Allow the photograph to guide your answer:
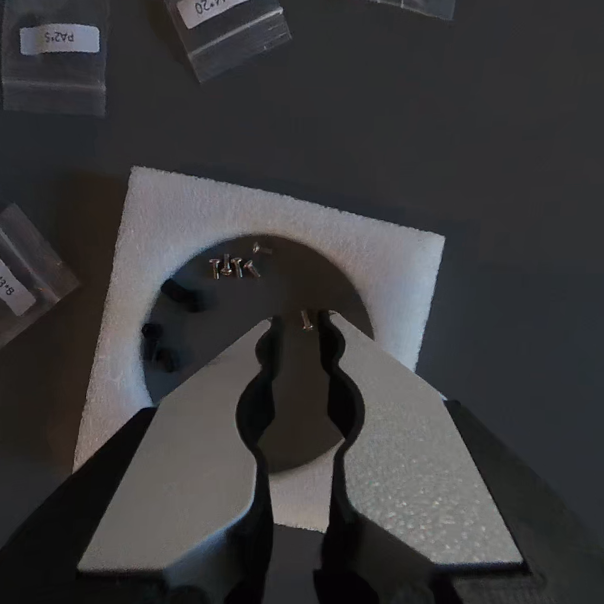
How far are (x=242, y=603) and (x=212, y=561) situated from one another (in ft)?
0.426

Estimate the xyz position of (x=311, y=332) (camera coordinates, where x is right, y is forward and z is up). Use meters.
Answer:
(0.004, 0.172, -0.013)

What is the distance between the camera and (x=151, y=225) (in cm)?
16.4

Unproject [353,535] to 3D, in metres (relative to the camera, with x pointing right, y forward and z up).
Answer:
(0.008, 0.066, -0.038)

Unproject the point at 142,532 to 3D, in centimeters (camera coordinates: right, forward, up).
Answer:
(-2.5, 6.5, -3.7)

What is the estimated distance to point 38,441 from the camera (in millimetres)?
170

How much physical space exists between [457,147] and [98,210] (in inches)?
5.56

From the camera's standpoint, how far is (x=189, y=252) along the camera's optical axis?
167 millimetres

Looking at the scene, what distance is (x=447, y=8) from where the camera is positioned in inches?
7.14

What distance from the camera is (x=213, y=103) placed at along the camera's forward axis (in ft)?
0.591

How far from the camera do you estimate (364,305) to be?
0.170 meters

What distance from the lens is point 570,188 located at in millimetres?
175

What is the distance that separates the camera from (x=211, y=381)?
0.333ft

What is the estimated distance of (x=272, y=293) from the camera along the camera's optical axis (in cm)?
17.4
